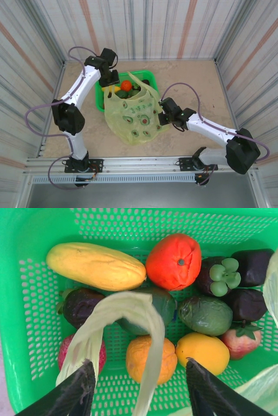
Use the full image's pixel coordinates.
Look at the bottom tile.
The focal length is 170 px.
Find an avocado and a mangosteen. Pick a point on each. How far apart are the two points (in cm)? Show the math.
Avocado: at (204, 314), depth ≈ 22.8 cm
Mangosteen: at (217, 274), depth ≈ 21.9 cm
Gap across the image ≈ 5.3 cm
Depth gap = 22.8 − 21.9 = 0.9 cm
Total distance = √(gap across the image² + depth gap²) = √(5.3² + 0.9²) = 5.4 cm
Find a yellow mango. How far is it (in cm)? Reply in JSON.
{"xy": [96, 266], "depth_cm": 20.1}
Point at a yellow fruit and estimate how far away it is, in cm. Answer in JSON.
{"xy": [202, 353], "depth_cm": 23.7}
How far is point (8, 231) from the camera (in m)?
0.151
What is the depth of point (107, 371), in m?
0.268
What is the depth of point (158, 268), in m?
0.210
